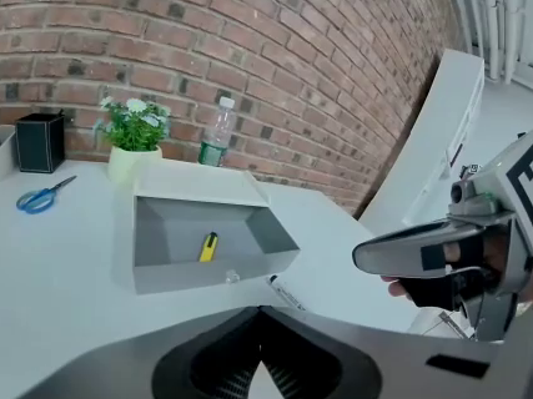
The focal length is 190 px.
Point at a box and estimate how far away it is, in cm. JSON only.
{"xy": [182, 201], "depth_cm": 30.1}
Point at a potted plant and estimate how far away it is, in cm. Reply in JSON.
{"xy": [135, 126], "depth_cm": 32.8}
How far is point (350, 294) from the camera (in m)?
0.326
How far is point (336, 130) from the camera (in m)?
0.741
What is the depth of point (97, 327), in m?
0.146
